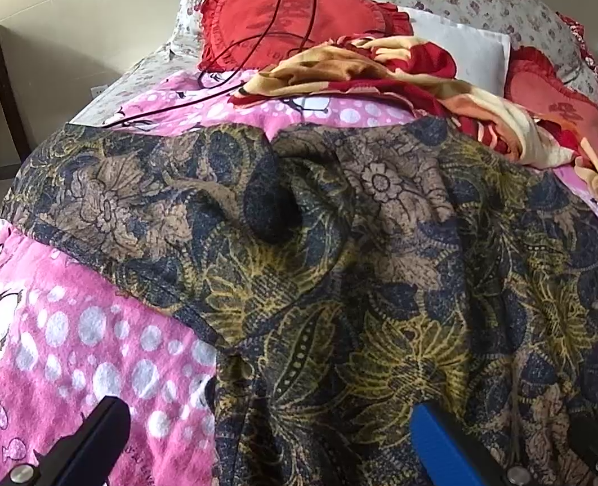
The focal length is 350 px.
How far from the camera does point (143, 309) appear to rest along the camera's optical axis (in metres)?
0.190

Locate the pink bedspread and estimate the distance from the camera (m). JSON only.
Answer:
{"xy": [58, 346], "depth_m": 0.161}

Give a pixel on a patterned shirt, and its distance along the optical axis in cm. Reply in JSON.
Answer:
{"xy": [396, 323], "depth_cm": 19.2}

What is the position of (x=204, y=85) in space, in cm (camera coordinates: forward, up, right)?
(53.7, 27.8, -15.4)

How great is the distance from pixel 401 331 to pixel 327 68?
0.872 feet

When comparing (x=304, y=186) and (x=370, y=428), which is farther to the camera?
(x=304, y=186)

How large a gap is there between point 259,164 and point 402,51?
0.832 ft

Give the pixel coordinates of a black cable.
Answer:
(205, 97)

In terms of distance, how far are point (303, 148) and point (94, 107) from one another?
50.6 centimetres

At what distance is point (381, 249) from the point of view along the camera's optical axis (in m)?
0.219

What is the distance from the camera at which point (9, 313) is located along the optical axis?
168 millimetres

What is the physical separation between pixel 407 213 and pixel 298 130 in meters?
0.100

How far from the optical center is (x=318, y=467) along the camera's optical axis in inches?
5.16

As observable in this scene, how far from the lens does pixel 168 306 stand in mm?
180

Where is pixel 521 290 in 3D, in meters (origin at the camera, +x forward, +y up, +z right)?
(0.203, -0.026, 0.156)

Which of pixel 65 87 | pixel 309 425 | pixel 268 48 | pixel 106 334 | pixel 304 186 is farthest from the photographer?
pixel 65 87

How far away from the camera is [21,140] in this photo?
121.8 cm

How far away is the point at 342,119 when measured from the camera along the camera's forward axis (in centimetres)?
30.2

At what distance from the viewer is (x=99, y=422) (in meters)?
0.076

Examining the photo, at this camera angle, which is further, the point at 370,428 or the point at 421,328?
the point at 421,328
